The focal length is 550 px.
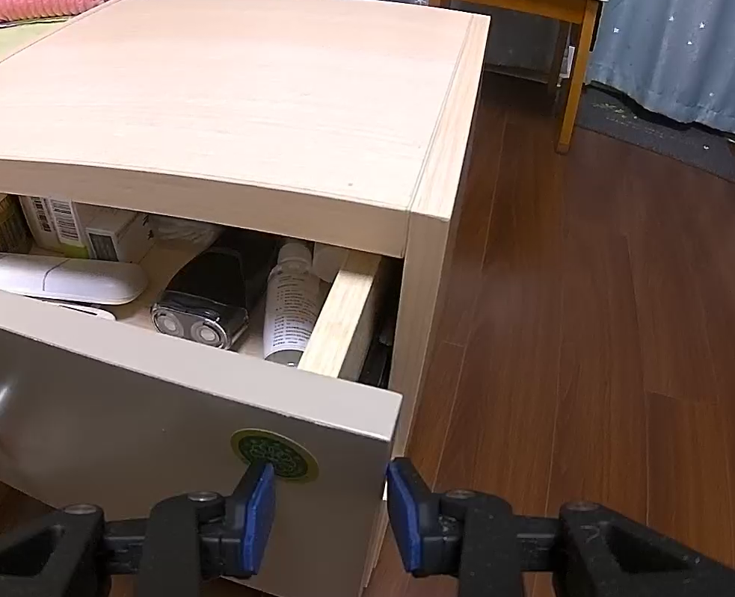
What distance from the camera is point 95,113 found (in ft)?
0.851

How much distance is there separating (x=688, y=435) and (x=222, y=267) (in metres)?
0.676

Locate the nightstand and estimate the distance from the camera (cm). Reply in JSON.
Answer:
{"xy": [229, 103], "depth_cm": 26.4}

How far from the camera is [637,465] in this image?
643 mm

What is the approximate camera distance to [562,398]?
722mm

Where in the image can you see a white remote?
[42, 285]

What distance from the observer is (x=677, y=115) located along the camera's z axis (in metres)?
1.338

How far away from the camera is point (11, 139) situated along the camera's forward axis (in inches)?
9.57

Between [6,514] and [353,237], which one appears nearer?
[353,237]

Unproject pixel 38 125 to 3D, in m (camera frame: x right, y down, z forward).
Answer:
(-0.175, -0.096, 0.253)

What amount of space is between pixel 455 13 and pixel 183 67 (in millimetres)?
240

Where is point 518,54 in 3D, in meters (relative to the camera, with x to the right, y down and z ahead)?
(0.439, -0.710, 1.471)

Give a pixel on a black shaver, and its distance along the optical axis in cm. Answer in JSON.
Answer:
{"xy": [203, 308], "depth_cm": 29.0}

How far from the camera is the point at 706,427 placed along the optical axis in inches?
26.96

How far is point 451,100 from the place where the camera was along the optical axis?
275 millimetres

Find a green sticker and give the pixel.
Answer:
[274, 454]

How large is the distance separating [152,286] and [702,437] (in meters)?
0.727

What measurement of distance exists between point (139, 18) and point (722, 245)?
113.6 cm

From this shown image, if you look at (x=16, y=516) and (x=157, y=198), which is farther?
(x=16, y=516)

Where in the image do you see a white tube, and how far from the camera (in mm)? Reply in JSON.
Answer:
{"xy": [292, 313], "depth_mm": 298}

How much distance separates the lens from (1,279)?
295mm
